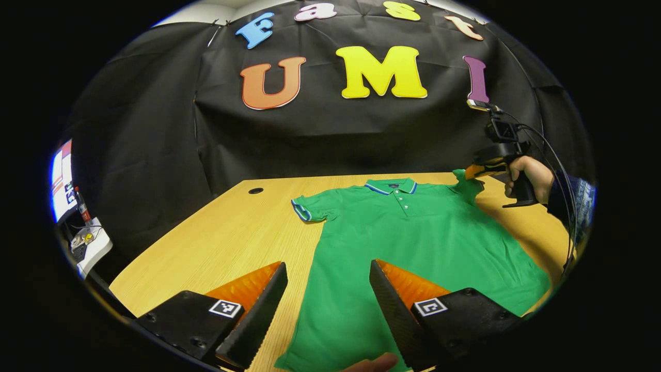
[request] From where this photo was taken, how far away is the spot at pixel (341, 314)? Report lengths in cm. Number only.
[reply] 13.7
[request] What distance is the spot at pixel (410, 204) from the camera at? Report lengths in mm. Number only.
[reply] 353
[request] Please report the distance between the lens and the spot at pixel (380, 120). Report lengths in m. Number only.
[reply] 0.552
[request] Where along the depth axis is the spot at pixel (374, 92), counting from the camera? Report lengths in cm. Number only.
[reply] 51.8
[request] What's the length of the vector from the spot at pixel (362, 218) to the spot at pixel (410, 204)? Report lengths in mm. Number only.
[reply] 127
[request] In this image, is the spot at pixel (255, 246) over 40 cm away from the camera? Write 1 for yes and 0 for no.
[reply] 0
